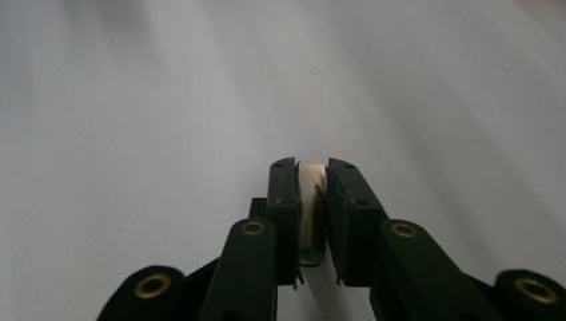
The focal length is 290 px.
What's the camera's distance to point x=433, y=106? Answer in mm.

About 128 mm.

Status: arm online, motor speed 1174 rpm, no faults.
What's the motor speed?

1174 rpm

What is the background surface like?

Plain, smooth and pale grey

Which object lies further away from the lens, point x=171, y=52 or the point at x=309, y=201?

It's point x=171, y=52.

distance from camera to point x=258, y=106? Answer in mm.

Maybe 130 mm.

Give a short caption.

Gripper holding a small pale object

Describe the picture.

A black two-jawed gripper holds a small pale, rectangular object in front of a plain light grey surface.

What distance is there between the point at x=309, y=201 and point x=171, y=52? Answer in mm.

Somewhere around 106 mm.

